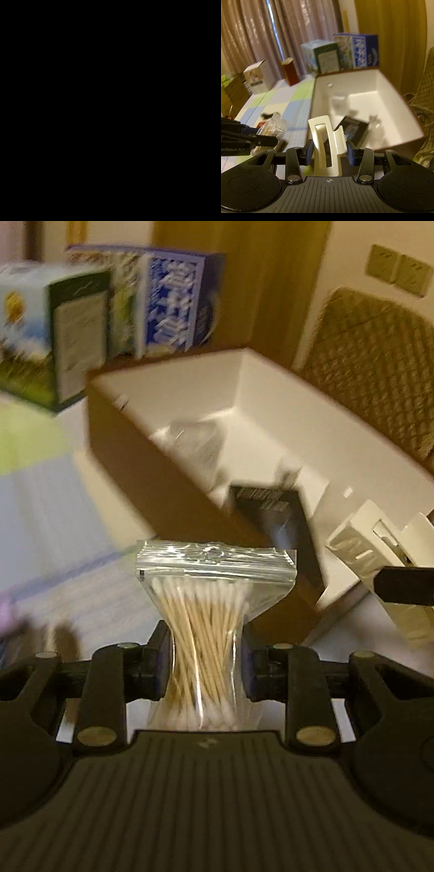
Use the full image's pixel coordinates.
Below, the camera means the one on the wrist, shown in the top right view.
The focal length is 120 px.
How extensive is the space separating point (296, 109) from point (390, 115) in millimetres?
370

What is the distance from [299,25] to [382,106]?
4.442 feet

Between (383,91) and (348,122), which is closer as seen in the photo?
(348,122)

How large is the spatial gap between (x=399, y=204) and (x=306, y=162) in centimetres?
7.7

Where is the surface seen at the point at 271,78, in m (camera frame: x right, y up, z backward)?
(-0.374, 0.192, -0.750)

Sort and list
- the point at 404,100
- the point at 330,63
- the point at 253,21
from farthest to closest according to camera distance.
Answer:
the point at 253,21 → the point at 330,63 → the point at 404,100

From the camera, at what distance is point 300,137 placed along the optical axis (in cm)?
38.8

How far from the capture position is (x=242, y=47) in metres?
1.273

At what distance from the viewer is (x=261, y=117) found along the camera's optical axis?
0.517 metres

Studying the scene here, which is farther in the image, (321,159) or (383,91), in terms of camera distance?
(383,91)

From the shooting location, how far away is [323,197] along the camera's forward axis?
0.042m

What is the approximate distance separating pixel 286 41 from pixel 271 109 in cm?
113.0

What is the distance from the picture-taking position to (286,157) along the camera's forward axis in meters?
0.078

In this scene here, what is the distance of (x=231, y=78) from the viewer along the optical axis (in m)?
1.140

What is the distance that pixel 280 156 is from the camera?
0.083 metres

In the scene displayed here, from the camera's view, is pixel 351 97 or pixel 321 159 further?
pixel 351 97

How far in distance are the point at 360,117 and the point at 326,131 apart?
0.275 m

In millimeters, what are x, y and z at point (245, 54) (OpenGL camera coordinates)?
(-1151, 756, -1331)

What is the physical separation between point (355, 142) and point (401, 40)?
705 millimetres

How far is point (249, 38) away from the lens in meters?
1.215

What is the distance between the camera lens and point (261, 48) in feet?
4.377

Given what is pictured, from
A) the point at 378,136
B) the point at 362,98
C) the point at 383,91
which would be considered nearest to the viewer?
the point at 378,136

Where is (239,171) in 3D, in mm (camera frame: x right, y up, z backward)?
(-52, -36, -50)
